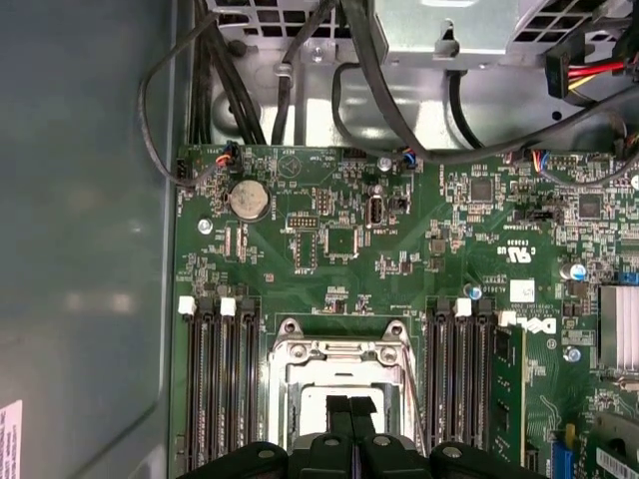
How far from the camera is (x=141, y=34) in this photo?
0.17 m

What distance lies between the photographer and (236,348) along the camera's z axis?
0.671ft

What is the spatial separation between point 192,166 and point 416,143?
4.61 inches

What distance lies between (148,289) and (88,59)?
100mm

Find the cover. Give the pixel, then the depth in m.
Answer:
(339, 351), 0.202 m

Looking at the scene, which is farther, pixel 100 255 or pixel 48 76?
pixel 100 255

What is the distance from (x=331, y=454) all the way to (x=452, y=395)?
0.13 meters

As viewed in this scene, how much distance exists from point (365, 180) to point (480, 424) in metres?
0.14

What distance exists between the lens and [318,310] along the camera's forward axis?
208mm

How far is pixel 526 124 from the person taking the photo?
0.736ft

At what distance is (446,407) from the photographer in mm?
203

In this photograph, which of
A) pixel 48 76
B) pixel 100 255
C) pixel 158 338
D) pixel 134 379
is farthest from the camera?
pixel 158 338

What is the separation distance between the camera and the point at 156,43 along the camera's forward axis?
188mm

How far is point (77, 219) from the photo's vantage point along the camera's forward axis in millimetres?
131

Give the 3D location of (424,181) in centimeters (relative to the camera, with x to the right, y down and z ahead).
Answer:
(5.6, -3.4, 21.0)

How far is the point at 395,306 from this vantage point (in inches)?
8.19

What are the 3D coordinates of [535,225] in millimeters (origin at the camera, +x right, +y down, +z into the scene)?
(115, -11, 209)

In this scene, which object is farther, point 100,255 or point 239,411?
point 239,411
